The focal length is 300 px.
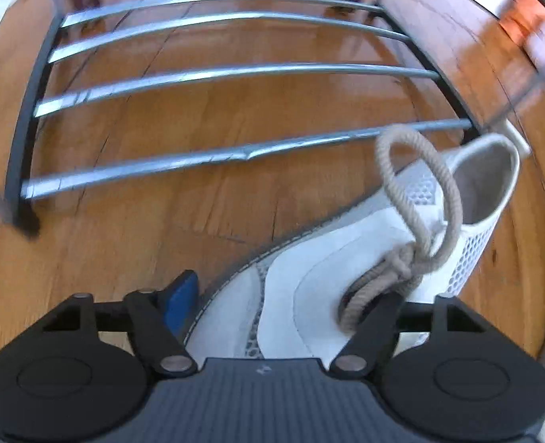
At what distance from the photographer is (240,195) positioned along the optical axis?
188mm

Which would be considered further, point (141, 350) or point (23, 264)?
point (23, 264)

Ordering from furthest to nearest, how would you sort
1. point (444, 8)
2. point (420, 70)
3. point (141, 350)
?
1. point (444, 8)
2. point (420, 70)
3. point (141, 350)

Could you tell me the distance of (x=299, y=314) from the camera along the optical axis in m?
0.114

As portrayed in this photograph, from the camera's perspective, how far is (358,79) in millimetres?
268

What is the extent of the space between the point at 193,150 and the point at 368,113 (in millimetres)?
162

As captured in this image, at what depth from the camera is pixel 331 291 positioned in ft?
0.384

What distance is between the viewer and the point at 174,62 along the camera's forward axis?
0.710 ft

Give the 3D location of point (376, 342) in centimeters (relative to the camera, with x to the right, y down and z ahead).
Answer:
(2.8, 3.2, 7.0)

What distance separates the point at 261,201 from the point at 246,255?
0.124 ft

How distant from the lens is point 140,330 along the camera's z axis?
75 mm

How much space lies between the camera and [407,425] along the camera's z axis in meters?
0.039

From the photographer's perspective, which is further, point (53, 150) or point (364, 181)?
point (364, 181)

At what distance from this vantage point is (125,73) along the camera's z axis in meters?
0.200

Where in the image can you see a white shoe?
(359,264)

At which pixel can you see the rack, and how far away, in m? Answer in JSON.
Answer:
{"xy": [218, 73], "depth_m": 0.211}

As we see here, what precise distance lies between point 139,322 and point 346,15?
41.1 centimetres

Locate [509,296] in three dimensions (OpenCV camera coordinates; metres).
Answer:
(0.246, 0.080, 0.227)

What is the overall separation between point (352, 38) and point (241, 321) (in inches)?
13.28
